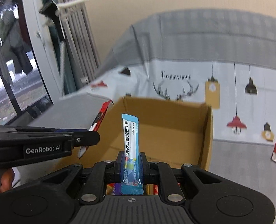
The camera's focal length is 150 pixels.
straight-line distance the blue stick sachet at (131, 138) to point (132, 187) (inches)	1.9
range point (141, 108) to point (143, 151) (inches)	5.6
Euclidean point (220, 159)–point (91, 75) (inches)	34.3
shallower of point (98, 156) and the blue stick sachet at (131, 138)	blue stick sachet at (131, 138)
